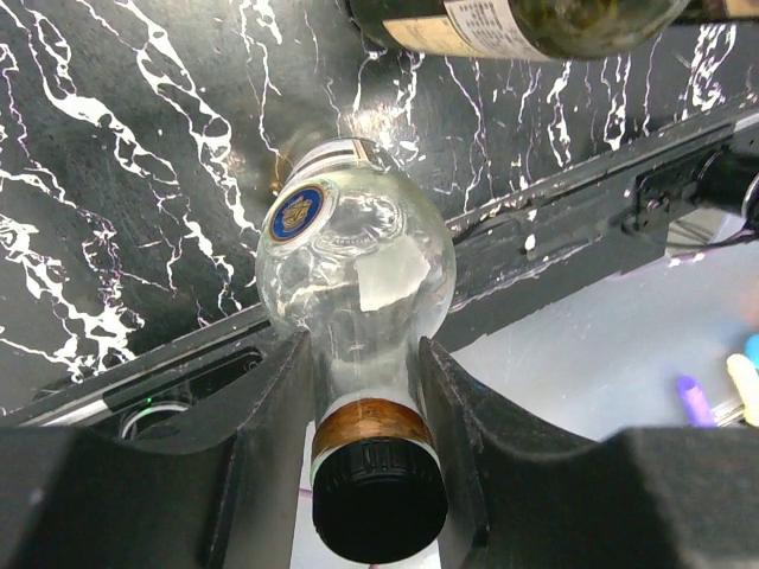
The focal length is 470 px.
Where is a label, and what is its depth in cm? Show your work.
Location: (299, 210)
Opposite edges: (273, 237), (321, 188)
Apparent span = √((321 - 273)² + (237 - 188)²) = 69 px
Real span ≈ 2.7 cm
Depth = focal length × real span / apparent span = 470 × 2.7 / 69 = 18.4 cm
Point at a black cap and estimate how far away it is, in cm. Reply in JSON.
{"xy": [381, 504], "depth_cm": 10.2}
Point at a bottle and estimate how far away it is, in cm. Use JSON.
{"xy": [357, 261], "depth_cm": 15.9}
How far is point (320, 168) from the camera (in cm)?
20.8
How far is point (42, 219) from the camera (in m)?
0.30
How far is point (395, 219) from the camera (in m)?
0.17
